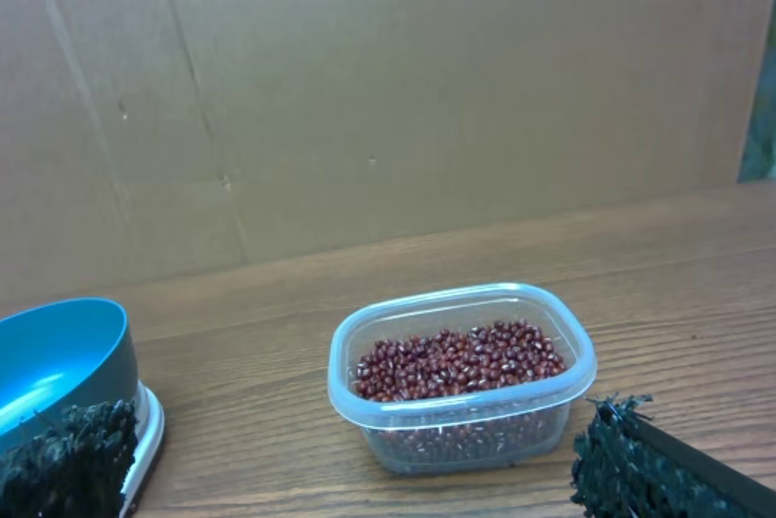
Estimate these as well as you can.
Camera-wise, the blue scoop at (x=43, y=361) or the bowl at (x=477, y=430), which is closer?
The bowl is in front.

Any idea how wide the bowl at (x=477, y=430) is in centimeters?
It measures about 15.1 centimetres.

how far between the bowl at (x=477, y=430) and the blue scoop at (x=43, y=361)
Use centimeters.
I get 35.0 centimetres.

